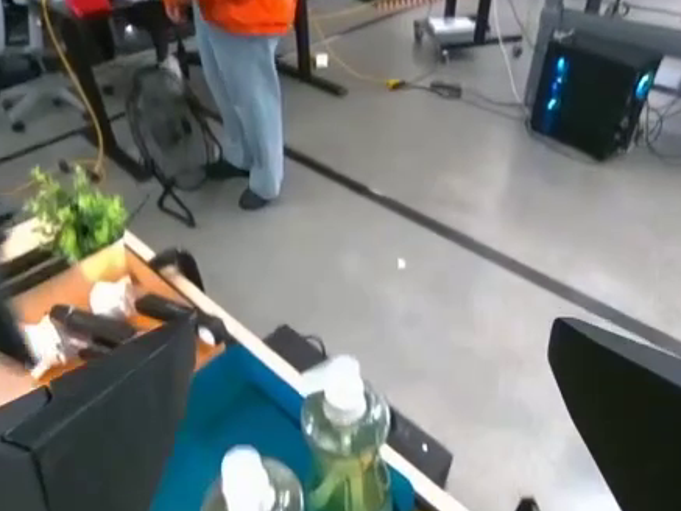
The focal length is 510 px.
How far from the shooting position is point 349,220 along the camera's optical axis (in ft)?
7.403

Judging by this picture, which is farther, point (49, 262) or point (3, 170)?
point (3, 170)

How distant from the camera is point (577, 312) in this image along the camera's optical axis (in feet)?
5.959

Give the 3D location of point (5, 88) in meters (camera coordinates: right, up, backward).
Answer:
(-2.219, 1.107, -3.268)

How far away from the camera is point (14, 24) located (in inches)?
105.70

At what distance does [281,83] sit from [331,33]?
102.0cm

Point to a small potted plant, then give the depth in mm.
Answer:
(75, 212), 654 mm

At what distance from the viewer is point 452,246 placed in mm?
2105

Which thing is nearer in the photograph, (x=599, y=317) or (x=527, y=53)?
(x=599, y=317)

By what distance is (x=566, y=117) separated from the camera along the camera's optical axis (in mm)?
2631

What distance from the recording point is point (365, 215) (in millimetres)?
2274

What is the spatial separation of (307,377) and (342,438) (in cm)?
5.6

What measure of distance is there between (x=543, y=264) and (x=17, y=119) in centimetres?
303.9

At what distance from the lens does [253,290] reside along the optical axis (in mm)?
1939

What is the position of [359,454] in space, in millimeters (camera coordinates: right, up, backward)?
(12, -134, -340)

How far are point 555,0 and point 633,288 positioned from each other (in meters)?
1.625

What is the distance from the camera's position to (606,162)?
8.381 feet

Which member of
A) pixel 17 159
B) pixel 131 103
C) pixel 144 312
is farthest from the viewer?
pixel 17 159
